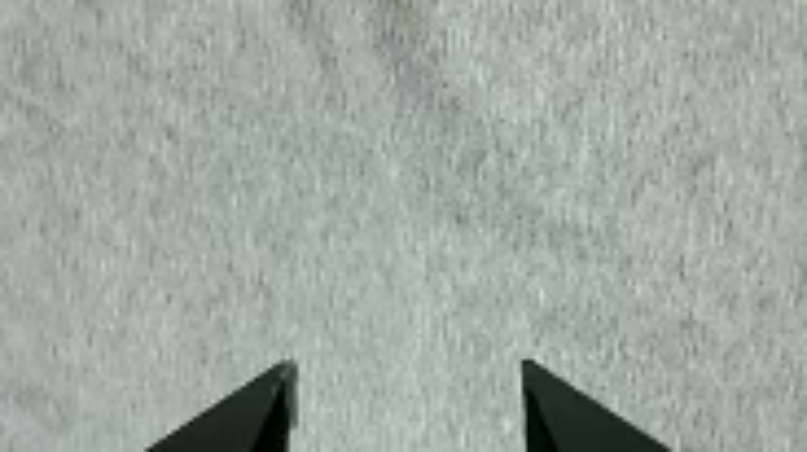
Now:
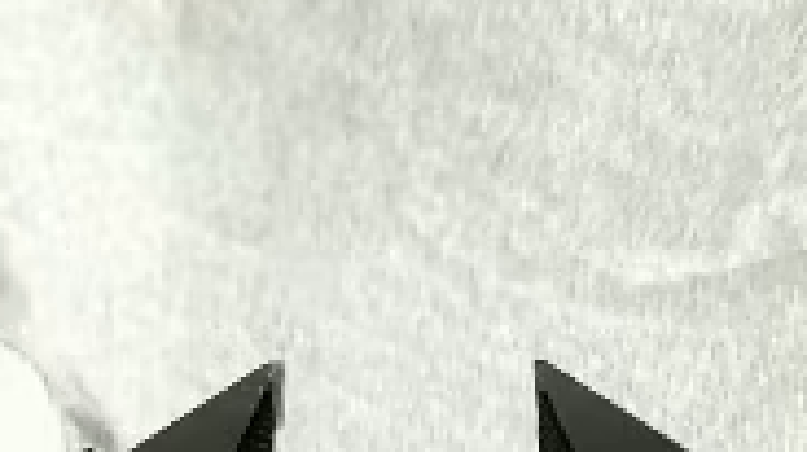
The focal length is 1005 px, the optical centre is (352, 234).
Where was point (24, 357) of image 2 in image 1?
out of view
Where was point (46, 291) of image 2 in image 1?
out of view
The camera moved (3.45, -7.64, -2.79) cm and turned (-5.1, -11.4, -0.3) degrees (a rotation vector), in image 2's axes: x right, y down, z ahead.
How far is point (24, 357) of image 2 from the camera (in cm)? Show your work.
Same point in image 1: out of view, so can't triangulate
Depth: about 51.2 cm
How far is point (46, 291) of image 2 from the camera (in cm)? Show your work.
Same point in image 1: out of view, so can't triangulate
Depth: about 48.8 cm
